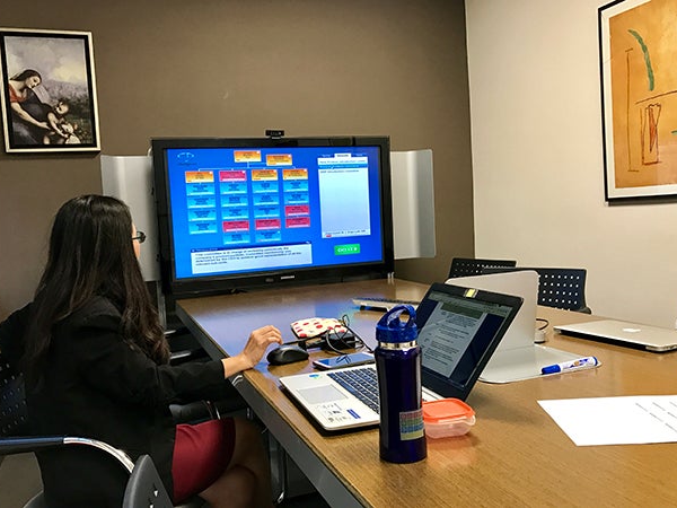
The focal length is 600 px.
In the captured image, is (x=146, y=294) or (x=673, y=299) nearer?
(x=146, y=294)

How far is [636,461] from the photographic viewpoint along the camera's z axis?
2.83ft

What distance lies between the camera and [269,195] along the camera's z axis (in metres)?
2.97

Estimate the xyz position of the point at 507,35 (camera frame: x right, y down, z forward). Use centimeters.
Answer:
(98, -127, 353)

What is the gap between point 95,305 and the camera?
1454 mm

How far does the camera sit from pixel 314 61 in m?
3.52

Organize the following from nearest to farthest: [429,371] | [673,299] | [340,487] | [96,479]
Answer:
1. [340,487]
2. [429,371]
3. [96,479]
4. [673,299]

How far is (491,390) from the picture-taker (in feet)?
4.02

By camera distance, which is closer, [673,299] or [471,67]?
[673,299]

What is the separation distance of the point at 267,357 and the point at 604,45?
2.33 m

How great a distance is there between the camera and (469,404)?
3.76 ft

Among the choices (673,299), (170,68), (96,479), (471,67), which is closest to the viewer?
(96,479)

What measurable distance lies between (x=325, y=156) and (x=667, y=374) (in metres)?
2.09

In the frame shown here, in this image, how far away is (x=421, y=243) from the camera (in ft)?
11.1

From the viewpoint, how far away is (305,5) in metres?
3.48

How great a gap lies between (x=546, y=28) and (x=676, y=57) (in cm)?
84

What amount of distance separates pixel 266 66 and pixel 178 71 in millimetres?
494

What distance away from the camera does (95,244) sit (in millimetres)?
1542

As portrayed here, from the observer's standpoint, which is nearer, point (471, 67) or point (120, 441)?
point (120, 441)

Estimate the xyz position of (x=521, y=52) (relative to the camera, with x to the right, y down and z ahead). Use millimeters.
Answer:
(1037, -1139, 3424)

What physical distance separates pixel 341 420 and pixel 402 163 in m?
2.43

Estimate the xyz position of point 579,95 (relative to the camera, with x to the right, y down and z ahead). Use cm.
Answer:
(122, -80, 307)

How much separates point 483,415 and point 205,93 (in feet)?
8.87
